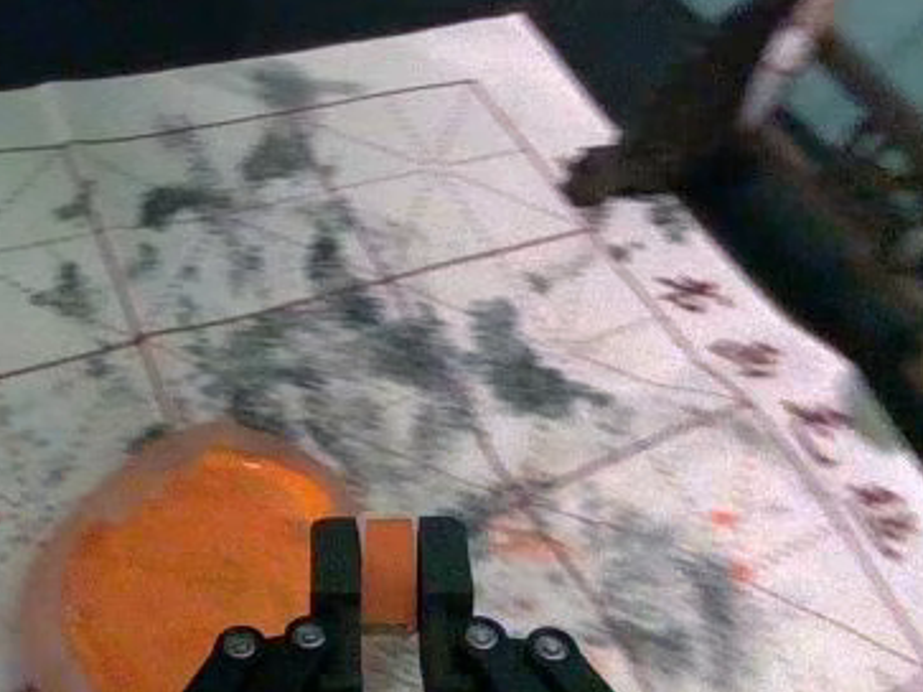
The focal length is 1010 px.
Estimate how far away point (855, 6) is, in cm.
47.6
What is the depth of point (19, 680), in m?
0.266
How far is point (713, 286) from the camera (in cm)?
41.3
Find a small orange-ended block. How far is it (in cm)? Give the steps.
Pixel: (387, 538)
Edge pixels: (390, 520), (390, 627)
Apparent span = 627 - 520 = 107 px
Physical span ≈ 1.5 cm
Depth = focal length × physical span / apparent span = 1010 × 1.5 / 107 = 14.2 cm
